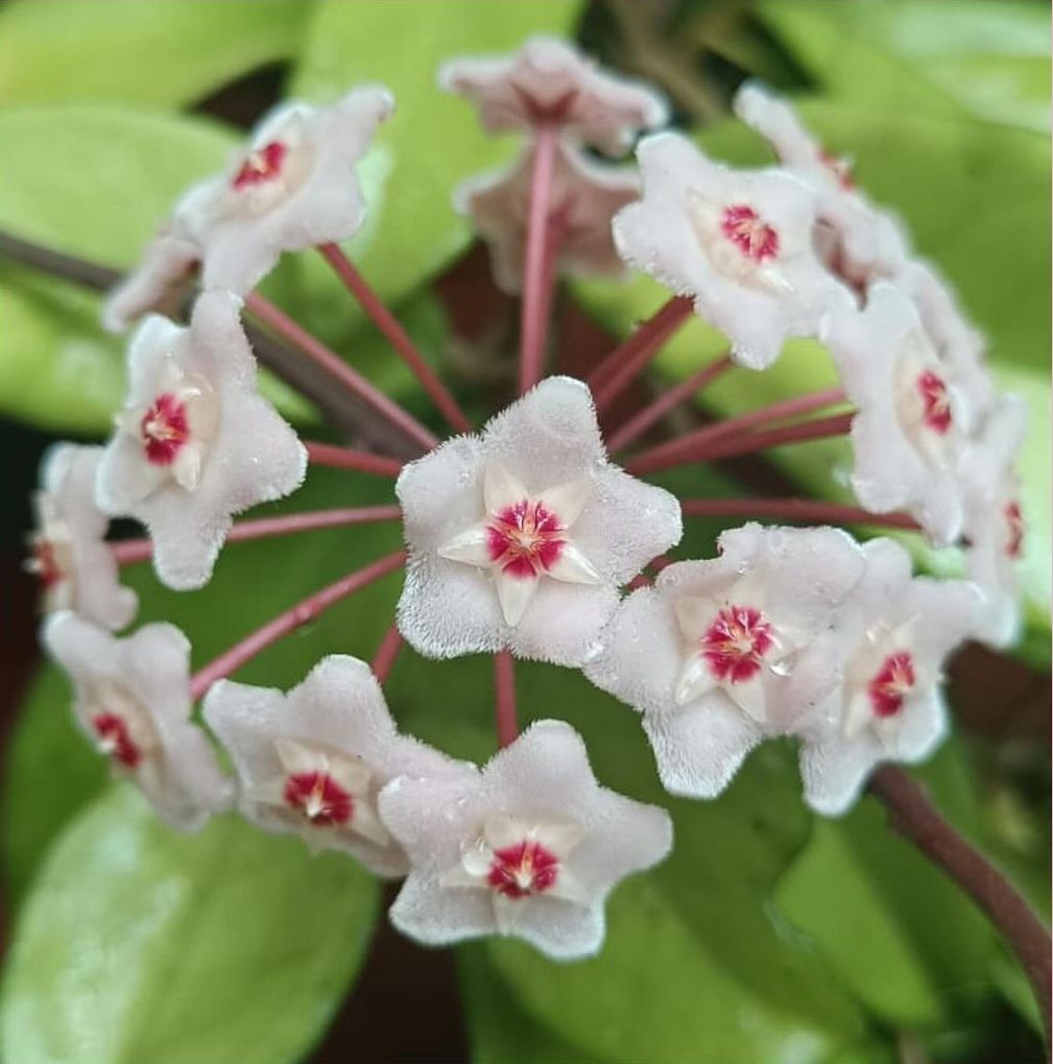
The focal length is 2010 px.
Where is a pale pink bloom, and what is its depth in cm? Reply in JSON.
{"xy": [194, 438], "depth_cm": 11.3}
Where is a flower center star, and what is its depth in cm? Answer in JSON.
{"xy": [525, 539], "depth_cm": 10.4}
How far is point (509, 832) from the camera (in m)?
0.110
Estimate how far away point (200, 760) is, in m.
0.116
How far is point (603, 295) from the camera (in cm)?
14.9
